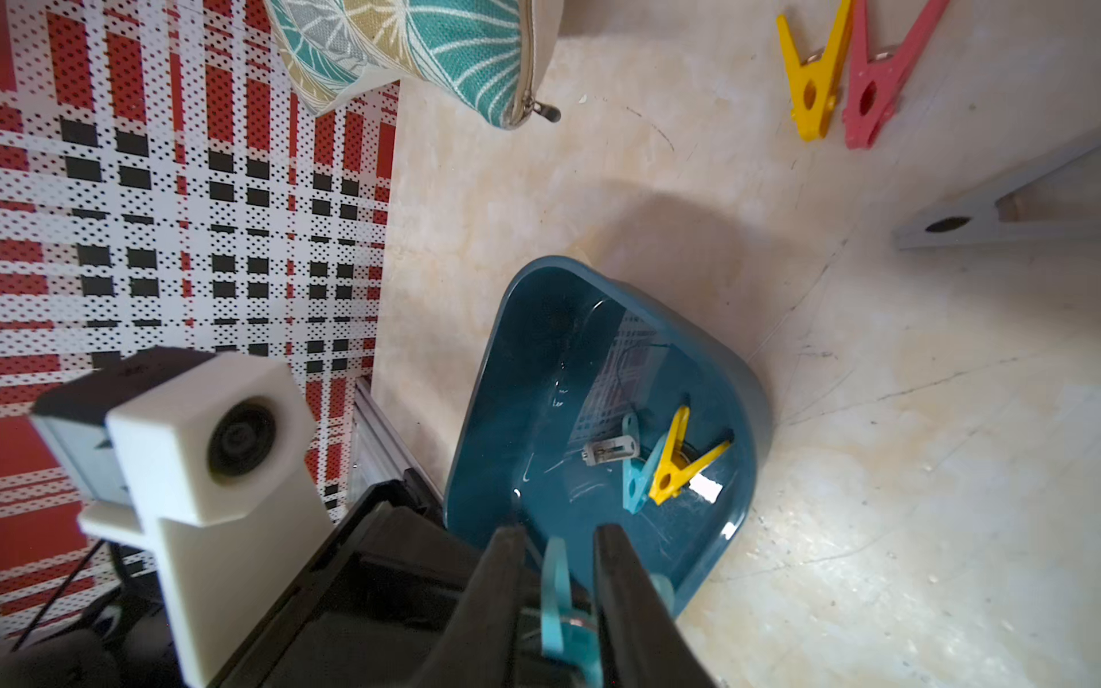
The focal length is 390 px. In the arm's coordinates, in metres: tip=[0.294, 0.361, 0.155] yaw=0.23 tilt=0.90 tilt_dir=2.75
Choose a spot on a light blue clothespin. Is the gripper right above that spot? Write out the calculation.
Light blue clothespin: pixel (636, 471)
Going straight down, the gripper lands at: (764, 452)
Error right in the picture ≈ -0.068 m
Error up in the picture ≈ -0.021 m
Picture right, in the arm's axes = (cos(yaw), sin(yaw)) = (cos(0.23), sin(0.23)) = (0.974, 0.228)
Picture up, in the arm's axes = (-sin(yaw), cos(yaw)) = (-0.228, 0.974)
Move = error right × picture right + error up × picture up = -0.068 × (0.974, 0.228) + (-0.021) × (-0.228, 0.974) = (-0.061, -0.036) m
Target = tip + move = (0.294, 0.361) + (-0.061, -0.036) = (0.233, 0.325) m
Distance to move = √((-0.061)² + (-0.036)²) = 0.071 m
Lined up (within 0.02 m)? 0.071 ≥ 0.02, so no
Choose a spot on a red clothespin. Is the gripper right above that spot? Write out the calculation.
Red clothespin: pixel (877, 79)
Going straight down, the gripper lands at: (764, 452)
Error right in the picture ≈ 0.045 m
Error up in the picture ≈ 0.147 m
Picture right, in the arm's axes = (cos(yaw), sin(yaw)) = (cos(0.23), sin(0.23)) = (0.974, 0.228)
Picture up, in the arm's axes = (-sin(yaw), cos(yaw)) = (-0.228, 0.974)
Move = error right × picture right + error up × picture up = 0.045 × (0.974, 0.228) + 0.147 × (-0.228, 0.974) = (0.010, 0.153) m
Target = tip + move = (0.294, 0.361) + (0.010, 0.153) = (0.304, 0.514) m
Distance to move = √(0.010² + 0.153²) = 0.153 m
Lined up (within 0.02 m)? 0.153 ≥ 0.02, so no
